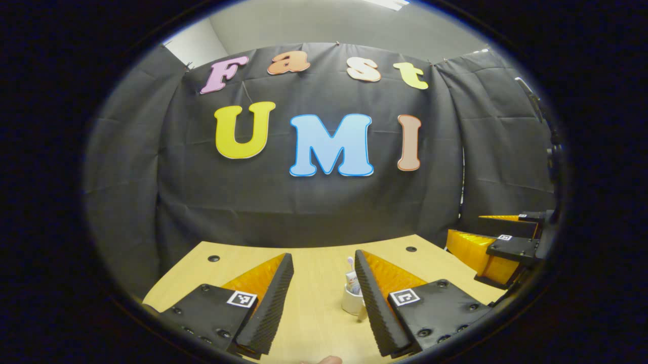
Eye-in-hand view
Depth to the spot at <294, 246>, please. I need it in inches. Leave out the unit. 28.2
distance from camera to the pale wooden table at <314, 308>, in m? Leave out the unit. 0.319
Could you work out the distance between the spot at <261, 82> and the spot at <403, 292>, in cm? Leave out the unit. 87.8
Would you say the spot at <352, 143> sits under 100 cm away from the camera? Yes
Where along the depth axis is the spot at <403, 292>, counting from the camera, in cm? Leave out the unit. 6.2
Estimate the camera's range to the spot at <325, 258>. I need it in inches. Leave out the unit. 24.1
